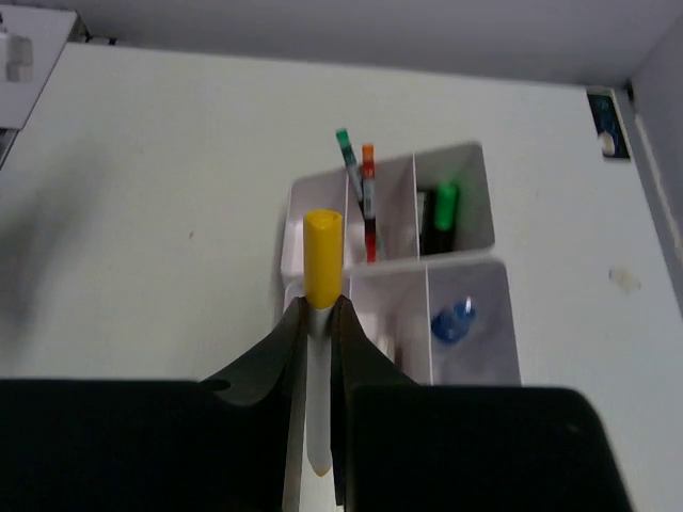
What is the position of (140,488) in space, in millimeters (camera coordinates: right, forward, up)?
(-14, 29, -16)

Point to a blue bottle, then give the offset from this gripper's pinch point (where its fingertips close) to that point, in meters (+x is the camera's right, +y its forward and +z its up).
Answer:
[454, 320], offset (0.079, 0.121, -0.021)

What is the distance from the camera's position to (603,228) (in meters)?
0.448

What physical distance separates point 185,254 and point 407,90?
328mm

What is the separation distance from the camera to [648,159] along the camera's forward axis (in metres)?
0.508

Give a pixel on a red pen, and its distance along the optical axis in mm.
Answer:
(368, 208), 349 mm

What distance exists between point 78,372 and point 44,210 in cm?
17.4

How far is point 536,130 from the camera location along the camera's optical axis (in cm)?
49.9

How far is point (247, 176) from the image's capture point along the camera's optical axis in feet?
1.459

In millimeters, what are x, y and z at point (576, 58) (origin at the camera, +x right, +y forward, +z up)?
(312, 548, 271)

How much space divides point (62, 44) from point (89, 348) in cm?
38.9

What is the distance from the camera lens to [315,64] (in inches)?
20.50

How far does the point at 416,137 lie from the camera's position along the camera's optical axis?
0.483 m

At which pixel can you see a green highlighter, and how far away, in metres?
(444, 205), 0.349 metres

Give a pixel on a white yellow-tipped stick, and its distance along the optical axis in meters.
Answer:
[322, 250], 0.130 meters

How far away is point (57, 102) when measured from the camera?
1.537ft

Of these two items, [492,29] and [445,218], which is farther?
[492,29]

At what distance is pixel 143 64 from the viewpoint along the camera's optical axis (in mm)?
502

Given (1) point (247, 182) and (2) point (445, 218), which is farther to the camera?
(1) point (247, 182)

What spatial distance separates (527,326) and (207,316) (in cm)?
30.0

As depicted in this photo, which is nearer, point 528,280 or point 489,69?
point 528,280
